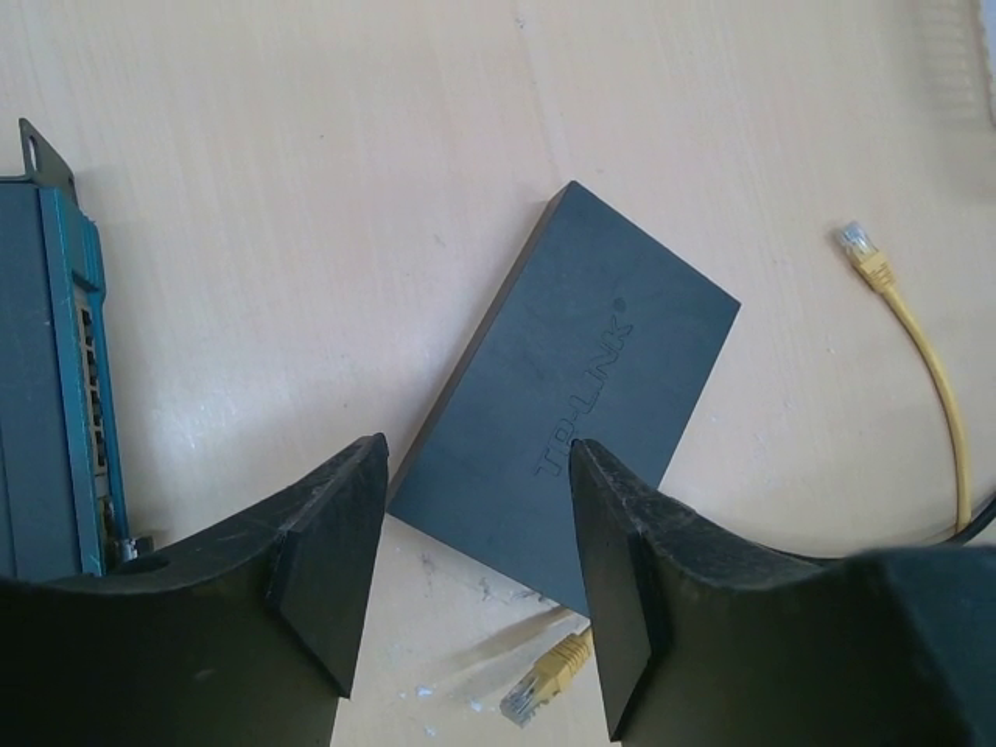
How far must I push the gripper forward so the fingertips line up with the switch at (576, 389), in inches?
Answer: 2.9 in.
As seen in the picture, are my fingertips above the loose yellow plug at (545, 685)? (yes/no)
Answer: Yes.
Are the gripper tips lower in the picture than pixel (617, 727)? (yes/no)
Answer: No.
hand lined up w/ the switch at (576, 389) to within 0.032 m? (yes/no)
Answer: No
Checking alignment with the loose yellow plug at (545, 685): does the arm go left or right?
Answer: Confirmed: right.
